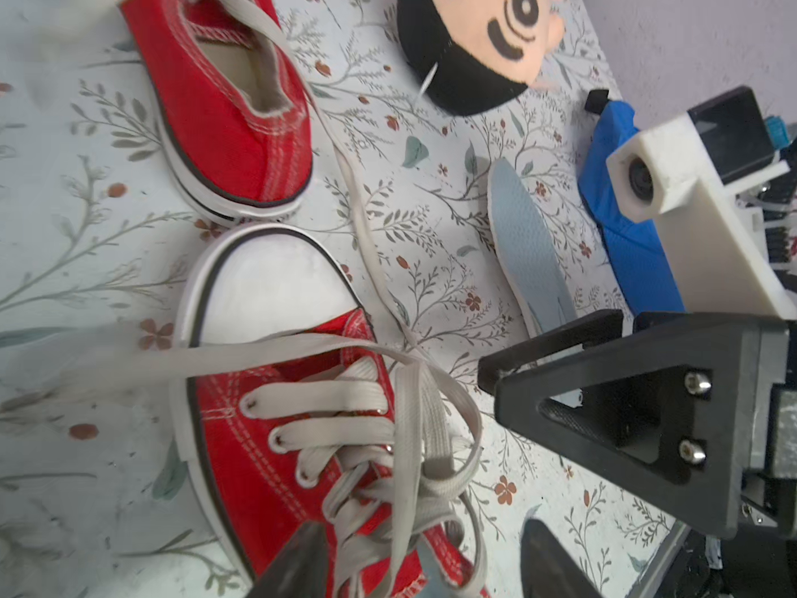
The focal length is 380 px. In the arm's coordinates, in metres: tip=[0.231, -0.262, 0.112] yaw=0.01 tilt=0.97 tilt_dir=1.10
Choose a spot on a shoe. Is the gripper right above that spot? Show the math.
Shoe: pixel (233, 122)
Spot straight below the gripper: (352, 520)
Offset right in the picture ≈ -0.060 m
Offset up in the picture ≈ 0.136 m
Picture right, in the arm's axes = (cos(yaw), sin(yaw)) = (cos(0.01), sin(0.01)) = (1.000, 0.010)
Picture up, in the arm's axes = (-sin(yaw), cos(yaw)) = (-0.010, 1.000)
Move = offset right × picture right + offset up × picture up = -0.060 × (1.000, 0.010) + 0.136 × (-0.010, 1.000) = (-0.061, 0.135) m
Target = tip + move = (0.231, -0.262) + (-0.061, 0.135) = (0.170, -0.127) m
Length of the move = √((-0.061)² + 0.135²) = 0.148 m
Lined up (within 0.02 m)? 0.148 ≥ 0.02, so no
